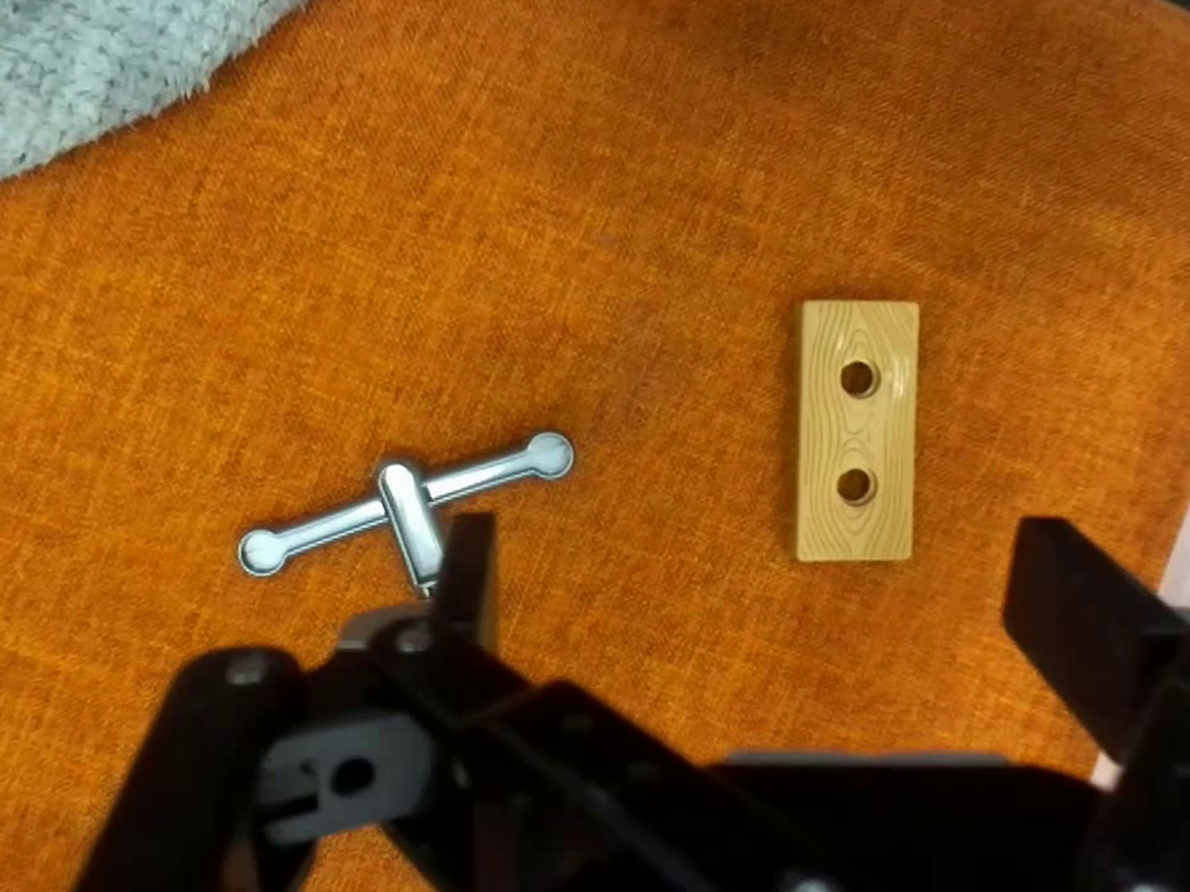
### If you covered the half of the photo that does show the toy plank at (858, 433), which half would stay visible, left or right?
left

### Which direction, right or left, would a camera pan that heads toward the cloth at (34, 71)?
left

